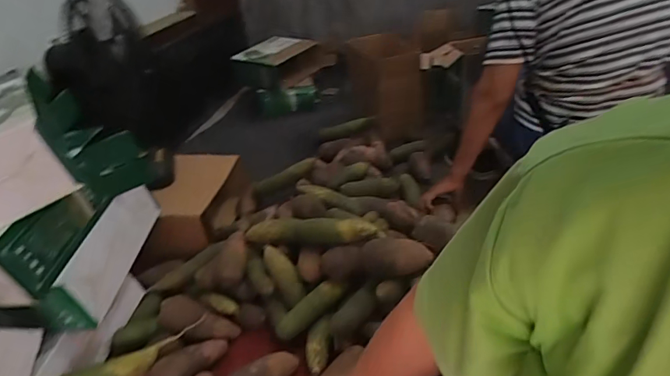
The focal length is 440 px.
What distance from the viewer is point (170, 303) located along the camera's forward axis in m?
1.017

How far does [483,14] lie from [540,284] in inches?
69.12

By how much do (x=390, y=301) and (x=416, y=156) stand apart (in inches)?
31.45

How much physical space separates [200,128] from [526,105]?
1357 mm

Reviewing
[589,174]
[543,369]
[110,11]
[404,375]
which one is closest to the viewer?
[589,174]

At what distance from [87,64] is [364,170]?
888 mm

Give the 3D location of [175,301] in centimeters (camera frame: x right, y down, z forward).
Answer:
(-36.4, 26.0, 102.1)

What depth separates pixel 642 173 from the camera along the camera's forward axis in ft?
0.584

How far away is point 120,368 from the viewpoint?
0.894 m

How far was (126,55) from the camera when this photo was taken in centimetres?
123.6

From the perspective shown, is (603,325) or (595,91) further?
(595,91)

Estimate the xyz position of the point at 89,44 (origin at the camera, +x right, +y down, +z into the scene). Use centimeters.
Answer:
(-64.6, -37.9, 117.6)

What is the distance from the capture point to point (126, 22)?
1259 millimetres

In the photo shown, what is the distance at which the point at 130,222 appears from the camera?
3.432 ft

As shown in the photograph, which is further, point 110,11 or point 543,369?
point 110,11

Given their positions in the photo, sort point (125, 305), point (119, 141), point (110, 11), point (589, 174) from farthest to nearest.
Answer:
point (110, 11)
point (125, 305)
point (119, 141)
point (589, 174)

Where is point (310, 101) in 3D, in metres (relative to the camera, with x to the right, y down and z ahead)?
(-0.121, -0.428, 2.177)

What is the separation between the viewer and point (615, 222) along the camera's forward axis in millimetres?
184

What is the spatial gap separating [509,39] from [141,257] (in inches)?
42.69

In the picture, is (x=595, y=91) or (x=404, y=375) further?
(x=595, y=91)

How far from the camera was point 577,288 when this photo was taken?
19.9 centimetres

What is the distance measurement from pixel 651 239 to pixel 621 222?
1.2 cm

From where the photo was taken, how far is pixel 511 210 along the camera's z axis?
226mm
